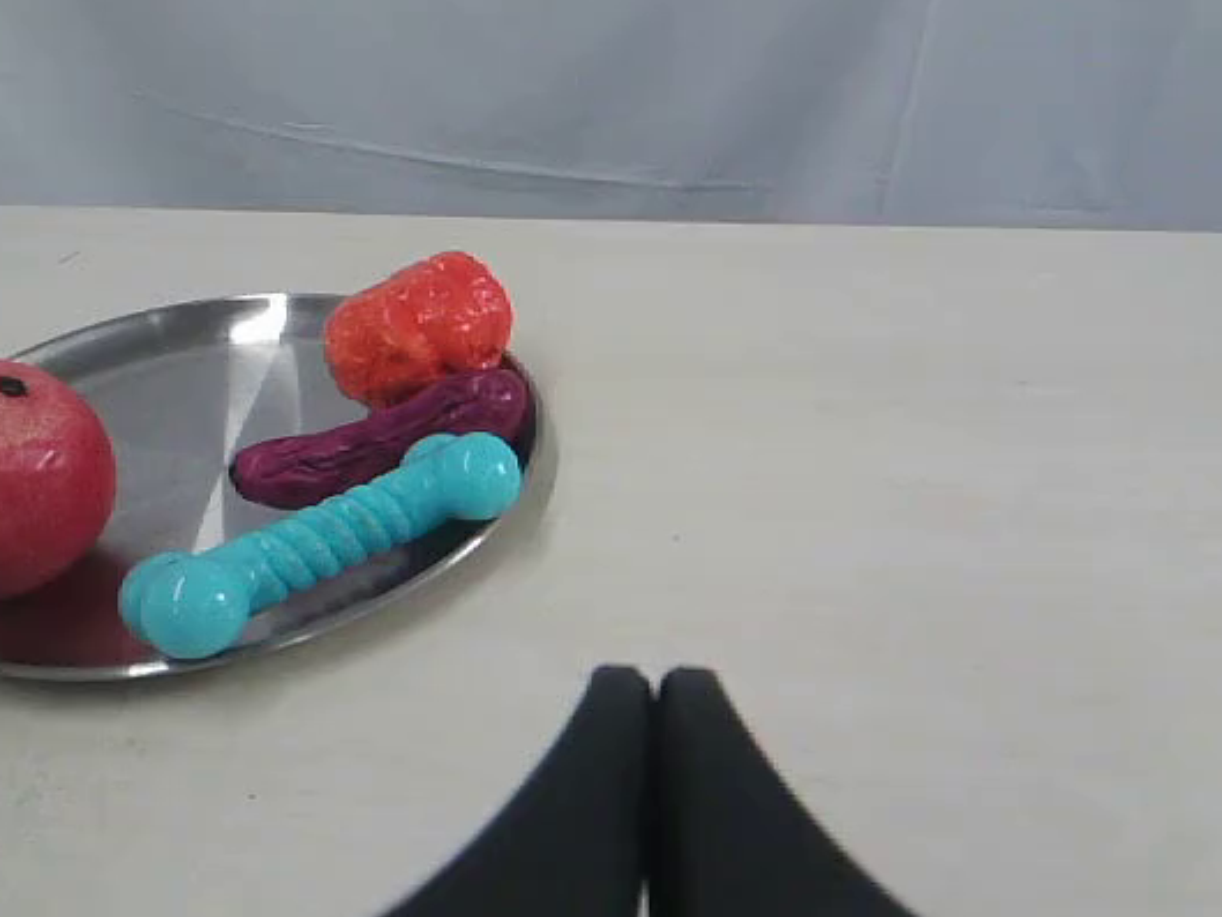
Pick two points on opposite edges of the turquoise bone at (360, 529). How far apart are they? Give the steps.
Actual span ≈ 13.8 cm
Endpoints: (131, 628), (518, 462)
Span in pixels = √((518 - 131)² + (628 - 462)²) = 421 px
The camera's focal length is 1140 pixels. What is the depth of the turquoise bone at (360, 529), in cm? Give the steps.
Distance from the camera = focal length × actual span / span in pixels = 1140 × 13.8 / 421 = 37.4 cm
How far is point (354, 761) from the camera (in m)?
0.345
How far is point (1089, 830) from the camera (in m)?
0.321
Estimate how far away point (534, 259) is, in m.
0.639
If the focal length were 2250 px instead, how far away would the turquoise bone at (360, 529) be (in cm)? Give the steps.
Distance from the camera = focal length × actual span / span in pixels = 2250 × 13.8 / 421 = 73.8 cm
